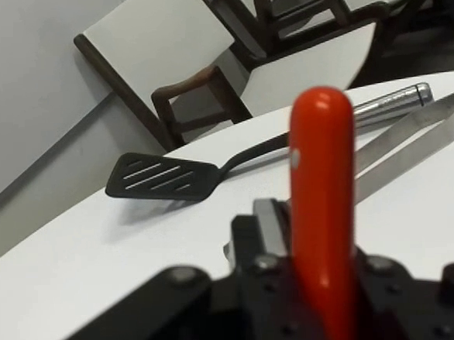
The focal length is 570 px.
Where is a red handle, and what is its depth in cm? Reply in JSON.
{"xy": [320, 135], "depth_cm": 11.5}
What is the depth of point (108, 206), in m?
0.666
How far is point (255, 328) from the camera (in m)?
0.098
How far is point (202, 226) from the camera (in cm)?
52.8
